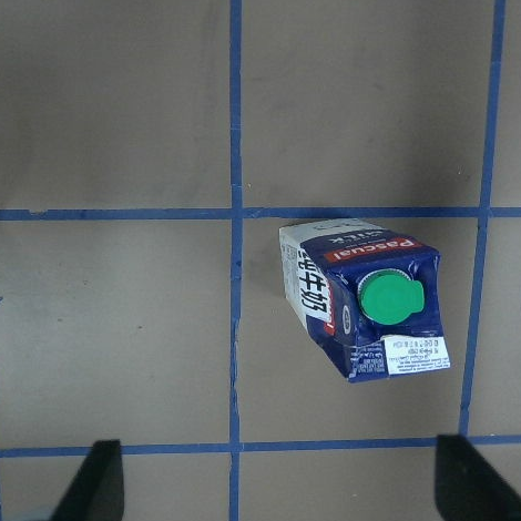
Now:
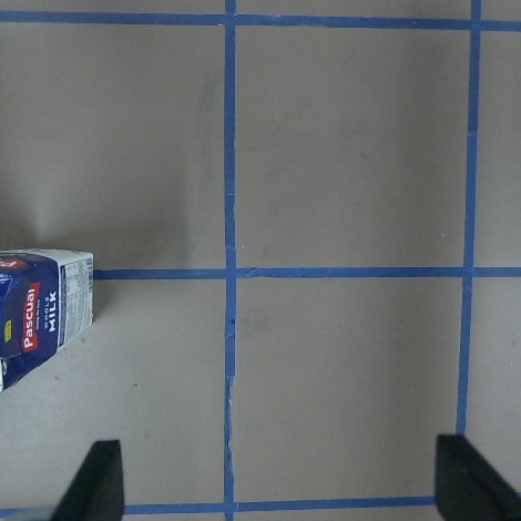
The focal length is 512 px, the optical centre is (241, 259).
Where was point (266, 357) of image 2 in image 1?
[273, 300]
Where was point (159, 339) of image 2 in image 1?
[163, 281]
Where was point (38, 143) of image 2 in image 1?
[31, 73]
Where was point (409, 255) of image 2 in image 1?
[423, 194]
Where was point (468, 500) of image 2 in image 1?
on the gripper
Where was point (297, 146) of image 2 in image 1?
[308, 77]
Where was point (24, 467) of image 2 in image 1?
[30, 408]
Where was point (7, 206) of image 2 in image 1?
[1, 142]
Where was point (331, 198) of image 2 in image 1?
[343, 134]
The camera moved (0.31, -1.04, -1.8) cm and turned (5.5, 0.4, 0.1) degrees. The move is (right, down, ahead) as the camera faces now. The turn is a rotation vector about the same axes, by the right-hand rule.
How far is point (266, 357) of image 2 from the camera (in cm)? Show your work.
Match in image 1: (273, 300)
Lens distortion: small
Without the rotation = (273, 300) rotated by (-5.5, -0.4, -0.1) degrees = (270, 350)
Parallax in y = 350 - 357 = -7 px, too small to triangulate
Depth ≈ 51.1 cm
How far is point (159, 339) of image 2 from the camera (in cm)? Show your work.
Match in image 1: (163, 281)
Lens distortion: small
Without the rotation = (163, 281) rotated by (-5.5, -0.4, -0.1) degrees = (159, 331)
Parallax in y = 331 - 339 = -8 px, too small to triangulate
Depth ≈ 50.4 cm
